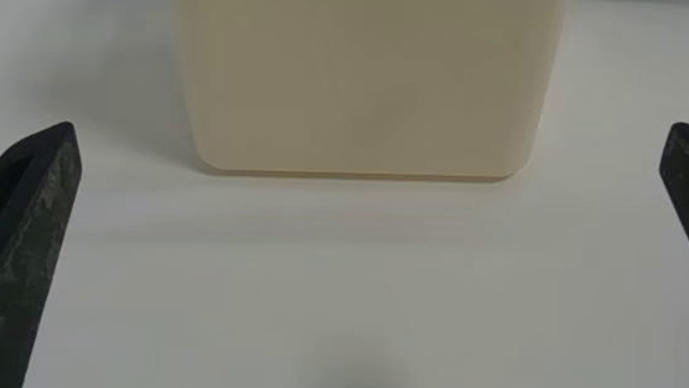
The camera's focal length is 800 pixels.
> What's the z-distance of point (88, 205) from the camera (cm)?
Looks like 26.2 centimeters.
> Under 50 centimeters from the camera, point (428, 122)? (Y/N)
Y
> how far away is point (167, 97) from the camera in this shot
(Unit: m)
That's 0.304 meters.
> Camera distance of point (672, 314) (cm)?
Maybe 23.1 centimeters.
